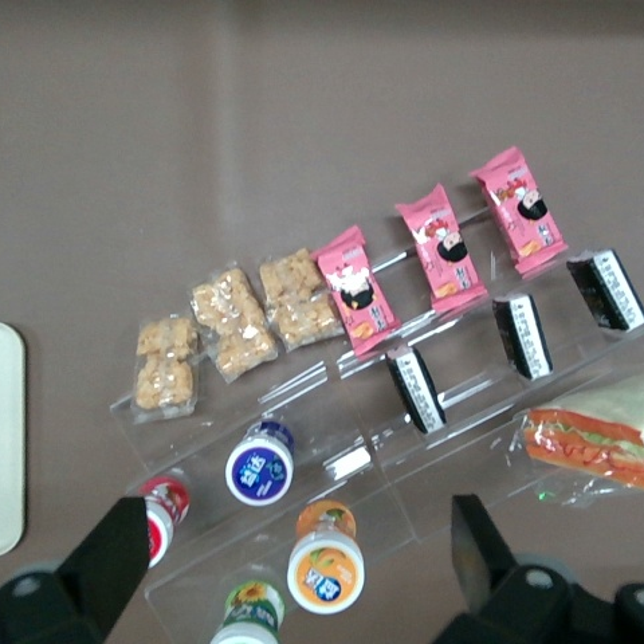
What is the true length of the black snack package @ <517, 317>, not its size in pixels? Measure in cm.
7
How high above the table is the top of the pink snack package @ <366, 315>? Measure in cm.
6
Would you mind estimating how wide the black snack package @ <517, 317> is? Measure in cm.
3
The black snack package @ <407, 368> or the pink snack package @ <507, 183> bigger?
pink snack package
